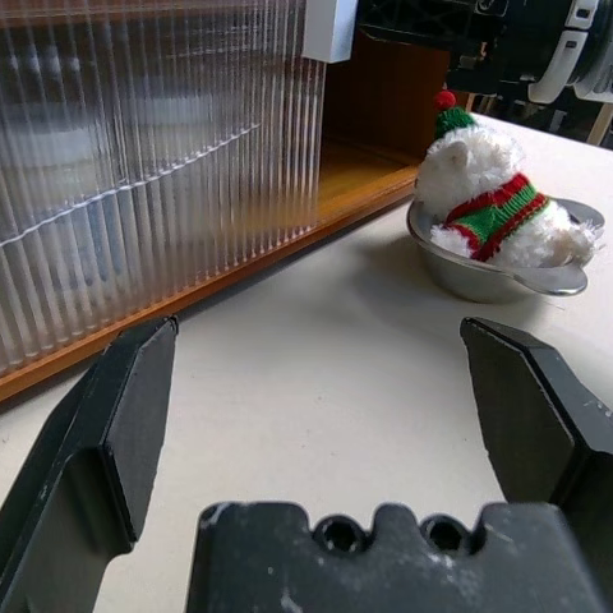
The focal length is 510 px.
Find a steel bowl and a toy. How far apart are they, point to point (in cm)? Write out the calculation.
Steel bowl: pixel (476, 281), depth ~ 31.4 cm
Toy: pixel (494, 217), depth ~ 33.0 cm
Offset in the image plane ~ 4.7 cm
Depth offset = 33.0 - 31.4 = 1.6 cm
Total distance = sqrt(offset in the image plane**2 + depth offset**2) = sqrt(4.7**2 + 1.6**2) = 5.0 cm
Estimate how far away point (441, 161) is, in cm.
33.1
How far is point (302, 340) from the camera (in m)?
0.281
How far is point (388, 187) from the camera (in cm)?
41.8
